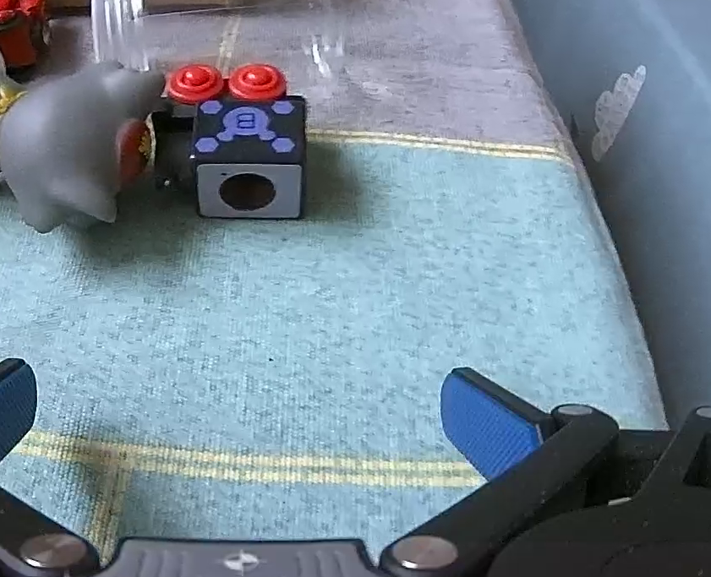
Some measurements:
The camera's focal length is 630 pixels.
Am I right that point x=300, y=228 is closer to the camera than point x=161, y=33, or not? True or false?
True
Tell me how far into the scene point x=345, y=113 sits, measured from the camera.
0.240 metres
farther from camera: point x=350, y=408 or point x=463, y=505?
Point x=350, y=408
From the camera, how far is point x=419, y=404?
0.171 metres
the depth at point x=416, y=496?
0.155 metres
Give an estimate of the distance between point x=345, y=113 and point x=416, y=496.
0.150 metres
